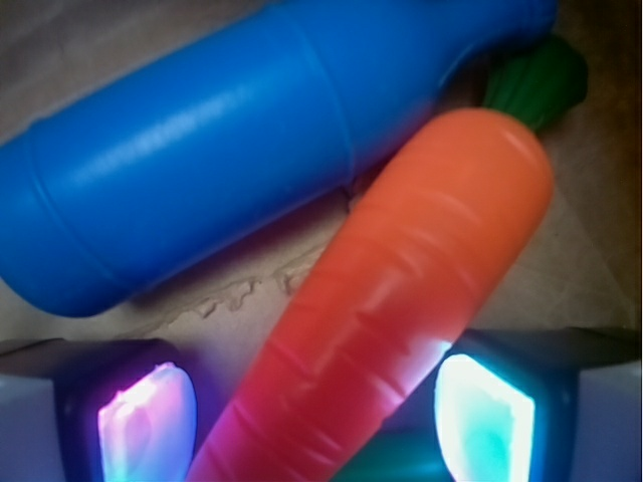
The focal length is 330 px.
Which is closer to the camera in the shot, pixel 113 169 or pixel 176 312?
pixel 113 169

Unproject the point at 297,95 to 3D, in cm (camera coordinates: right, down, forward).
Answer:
(-0.1, -2.2, 4.9)

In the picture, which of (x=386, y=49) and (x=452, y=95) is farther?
(x=452, y=95)

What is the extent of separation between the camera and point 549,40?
6.3 centimetres

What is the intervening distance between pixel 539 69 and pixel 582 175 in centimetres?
3.7

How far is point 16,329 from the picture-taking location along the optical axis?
2.72 inches

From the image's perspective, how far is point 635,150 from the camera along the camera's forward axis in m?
0.079

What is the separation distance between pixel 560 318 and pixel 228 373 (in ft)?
0.269

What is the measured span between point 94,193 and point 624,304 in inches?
4.88

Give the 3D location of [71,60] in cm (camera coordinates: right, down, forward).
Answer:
(-5.9, -4.6, 7.7)

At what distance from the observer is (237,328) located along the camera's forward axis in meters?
0.074

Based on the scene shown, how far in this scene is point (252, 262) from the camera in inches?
2.98

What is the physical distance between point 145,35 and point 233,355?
8.2 centimetres

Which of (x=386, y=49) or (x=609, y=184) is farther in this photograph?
(x=609, y=184)

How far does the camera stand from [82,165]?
47 mm

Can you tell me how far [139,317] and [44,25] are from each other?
77 mm

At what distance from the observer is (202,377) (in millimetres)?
73

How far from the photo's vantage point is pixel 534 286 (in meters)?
0.080

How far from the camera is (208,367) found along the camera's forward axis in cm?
7.3

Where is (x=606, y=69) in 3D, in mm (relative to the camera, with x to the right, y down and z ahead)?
(78, -46, 76)

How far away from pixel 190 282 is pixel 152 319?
1.2 cm
